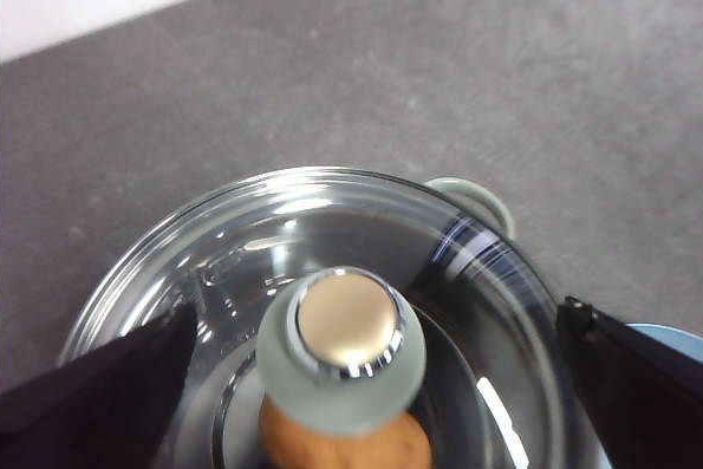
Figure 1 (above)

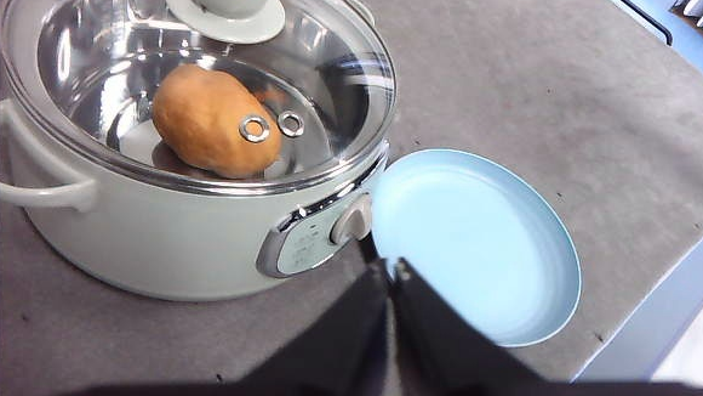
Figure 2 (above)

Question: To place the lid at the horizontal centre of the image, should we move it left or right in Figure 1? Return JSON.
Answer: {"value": "left"}

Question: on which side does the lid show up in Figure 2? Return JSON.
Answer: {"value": "left"}

